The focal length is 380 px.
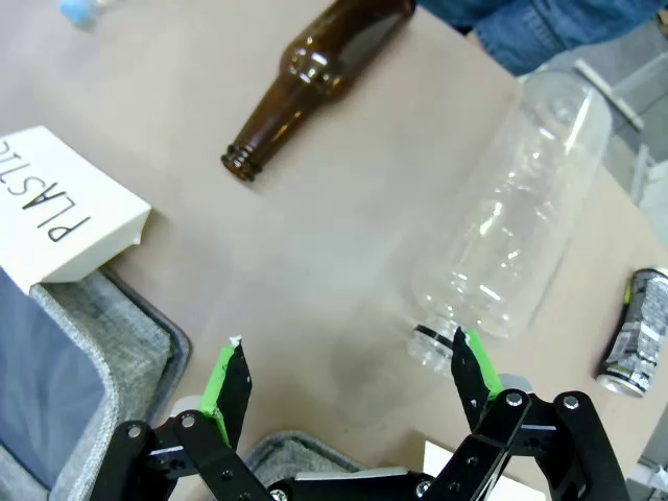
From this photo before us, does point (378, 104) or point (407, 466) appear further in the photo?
point (378, 104)

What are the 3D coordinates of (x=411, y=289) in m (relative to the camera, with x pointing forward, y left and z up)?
(0.259, -0.054, -0.023)

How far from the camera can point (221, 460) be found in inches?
3.28

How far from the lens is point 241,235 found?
0.249 metres

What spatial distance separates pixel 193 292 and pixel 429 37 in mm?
281

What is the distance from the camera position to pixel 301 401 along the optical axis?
0.243 m

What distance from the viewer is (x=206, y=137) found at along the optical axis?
0.830 ft

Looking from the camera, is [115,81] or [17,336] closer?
[17,336]

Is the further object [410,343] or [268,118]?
[410,343]

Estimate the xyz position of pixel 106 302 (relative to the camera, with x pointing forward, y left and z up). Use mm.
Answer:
(191, 131, -26)

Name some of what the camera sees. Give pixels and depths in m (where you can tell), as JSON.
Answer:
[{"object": "dark can", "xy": [635, 334], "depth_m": 0.243}, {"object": "large clear bottle", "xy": [511, 229]}]

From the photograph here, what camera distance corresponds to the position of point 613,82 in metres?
1.266

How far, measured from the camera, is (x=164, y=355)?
0.656 feet

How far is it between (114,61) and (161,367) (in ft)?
0.813

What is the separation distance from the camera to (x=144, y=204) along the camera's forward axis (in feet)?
0.685

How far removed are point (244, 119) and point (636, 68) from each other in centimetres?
185.3

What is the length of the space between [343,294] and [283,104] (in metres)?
0.130

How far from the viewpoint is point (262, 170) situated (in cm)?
25.5
